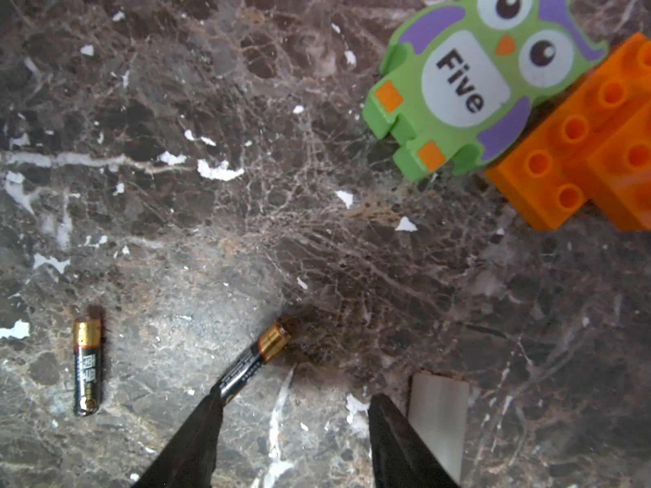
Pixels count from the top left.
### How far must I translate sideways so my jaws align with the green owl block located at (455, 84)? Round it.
Right: 2 inches.

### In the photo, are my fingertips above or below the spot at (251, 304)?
In the photo, the fingertips are below the spot at (251, 304).

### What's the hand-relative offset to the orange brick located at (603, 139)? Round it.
Right: 4 inches; up: 3 inches; forward: 1 inch.

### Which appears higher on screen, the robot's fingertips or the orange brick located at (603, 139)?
The orange brick located at (603, 139) is higher in the 2D image.

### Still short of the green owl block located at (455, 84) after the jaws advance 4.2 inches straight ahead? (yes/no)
No.

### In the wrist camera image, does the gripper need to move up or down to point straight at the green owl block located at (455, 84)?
Up.

